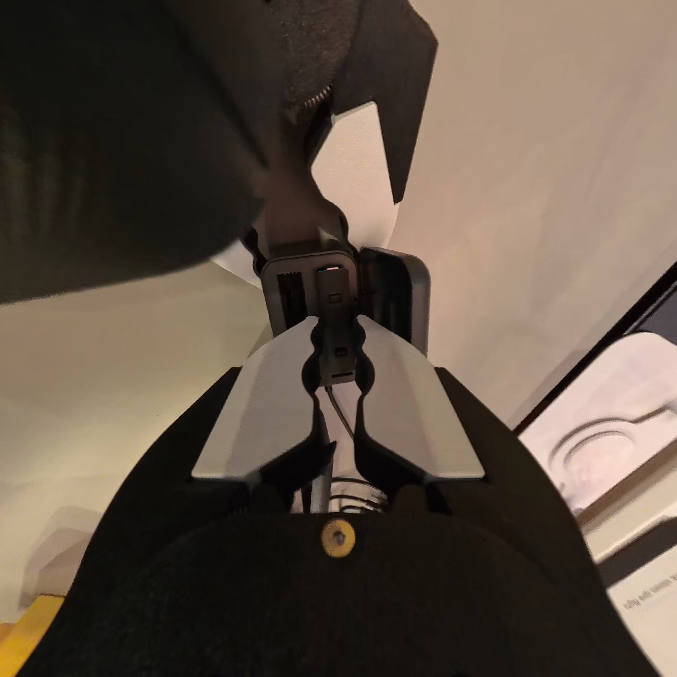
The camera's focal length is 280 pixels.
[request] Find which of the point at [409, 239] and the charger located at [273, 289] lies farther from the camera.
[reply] point at [409, 239]
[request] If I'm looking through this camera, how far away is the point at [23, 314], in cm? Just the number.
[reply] 18.4
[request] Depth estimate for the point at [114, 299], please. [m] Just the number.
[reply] 0.185
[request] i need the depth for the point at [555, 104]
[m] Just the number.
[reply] 0.154
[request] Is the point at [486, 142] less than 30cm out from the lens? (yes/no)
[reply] Yes
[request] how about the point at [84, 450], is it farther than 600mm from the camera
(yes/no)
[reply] No
